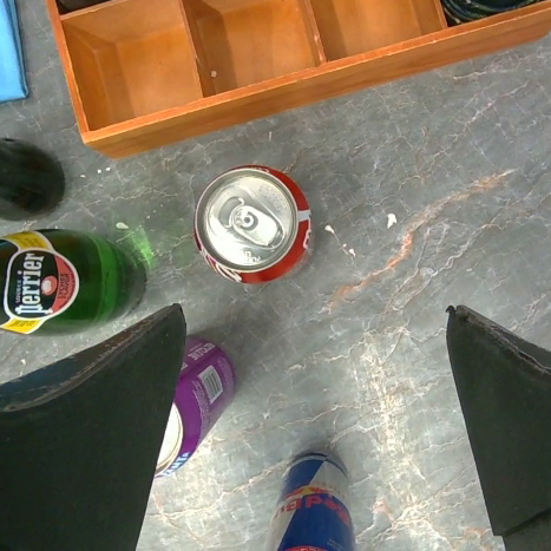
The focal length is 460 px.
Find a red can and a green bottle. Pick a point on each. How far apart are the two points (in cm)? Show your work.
Red can: pixel (253, 225), depth ≈ 23.8 cm
Green bottle: pixel (45, 282), depth ≈ 23.5 cm
Gap across the image ≈ 11.1 cm
Depth gap = 23.8 − 23.5 = 0.3 cm
Straight-line distance = √(gap across the image² + depth gap²) = √(11.1² + 0.3²) = 11.1 cm
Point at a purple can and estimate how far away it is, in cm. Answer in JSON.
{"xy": [205, 388], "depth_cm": 27.2}
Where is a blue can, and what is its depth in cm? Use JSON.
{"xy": [313, 518], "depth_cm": 24.9}
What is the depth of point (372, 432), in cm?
34.9
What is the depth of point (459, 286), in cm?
34.9
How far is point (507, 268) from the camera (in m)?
0.35
